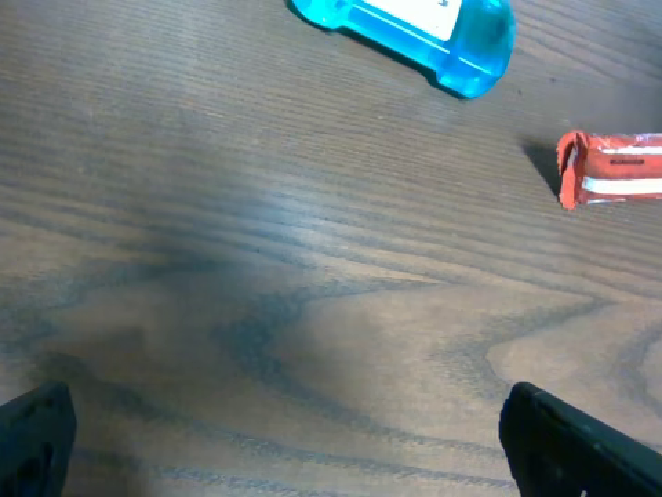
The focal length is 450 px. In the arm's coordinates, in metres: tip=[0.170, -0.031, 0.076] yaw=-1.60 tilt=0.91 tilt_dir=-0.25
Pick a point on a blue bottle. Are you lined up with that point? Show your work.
Blue bottle: at (448, 33)
Where the gripper would land if lowered straight down: (219, 425)
Error right in the image ≈ 0.109 m
Error up in the image ≈ 0.204 m
Image right, in the arm's axes = (cos(yaw), sin(yaw)) = (cos(-1.60), sin(-1.60)) = (-0.029, -1.000)
Image up, in the arm's axes = (-sin(yaw), cos(yaw)) = (1.000, -0.029)
Move = error right × image right + error up × image up = 0.109 × (-0.029, -1.000) + 0.204 × (1.000, -0.029) = (0.201, -0.115) m
Goal = tip + move = (0.170, -0.031) + (0.201, -0.115) = (0.371, -0.146) m
Distance to move = √(0.201² + (-0.115)²) = 0.232 m
Lined up (within 0.02 m)? 0.232 ≥ 0.02, so no
